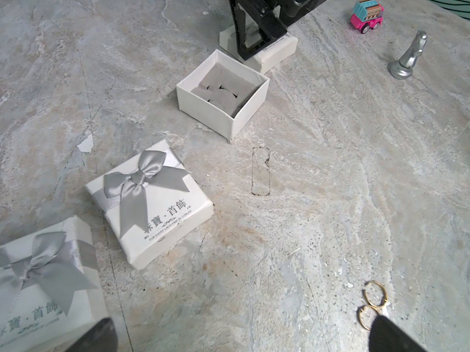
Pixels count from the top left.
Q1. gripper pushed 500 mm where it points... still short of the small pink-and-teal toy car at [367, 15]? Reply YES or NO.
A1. NO

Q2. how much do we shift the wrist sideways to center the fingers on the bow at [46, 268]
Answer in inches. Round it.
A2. left: 5 in

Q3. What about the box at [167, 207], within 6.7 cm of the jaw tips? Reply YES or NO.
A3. NO

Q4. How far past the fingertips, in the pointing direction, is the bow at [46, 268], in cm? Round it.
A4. 7 cm

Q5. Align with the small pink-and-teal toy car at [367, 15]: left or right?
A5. right

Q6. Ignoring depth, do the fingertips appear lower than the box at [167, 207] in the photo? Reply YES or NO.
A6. YES

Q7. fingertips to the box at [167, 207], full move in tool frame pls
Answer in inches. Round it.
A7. left: 2 in, down: 1 in, forward: 4 in

